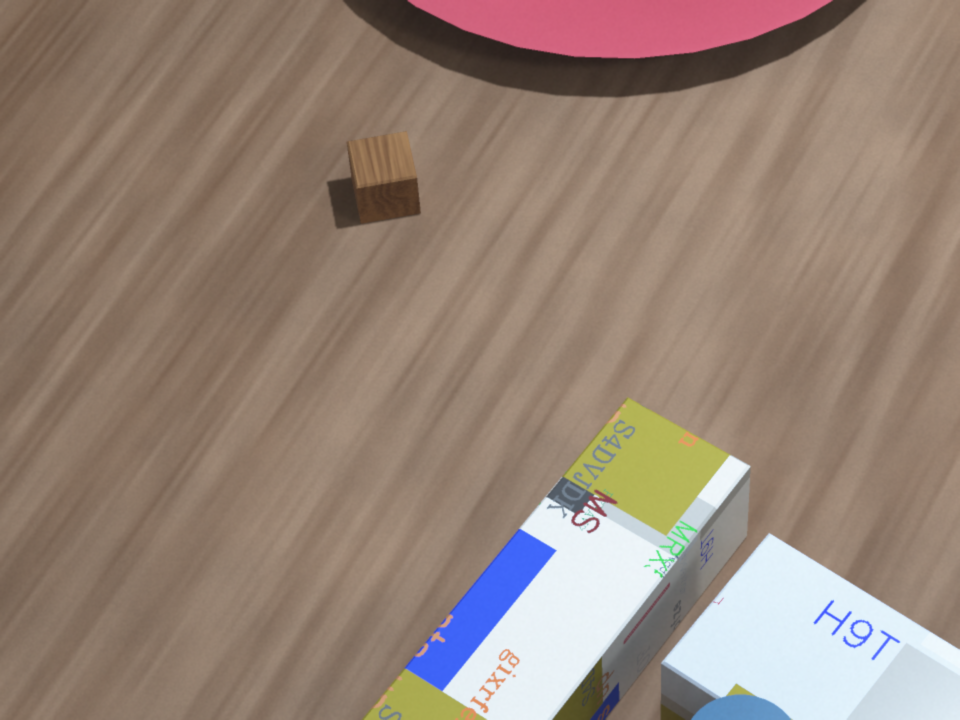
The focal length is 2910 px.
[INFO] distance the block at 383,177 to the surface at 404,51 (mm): 74
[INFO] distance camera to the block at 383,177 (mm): 946
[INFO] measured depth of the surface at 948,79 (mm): 985
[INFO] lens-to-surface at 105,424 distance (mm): 920
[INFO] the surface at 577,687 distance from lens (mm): 814
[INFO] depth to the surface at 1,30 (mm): 1018
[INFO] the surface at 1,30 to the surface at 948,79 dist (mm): 328
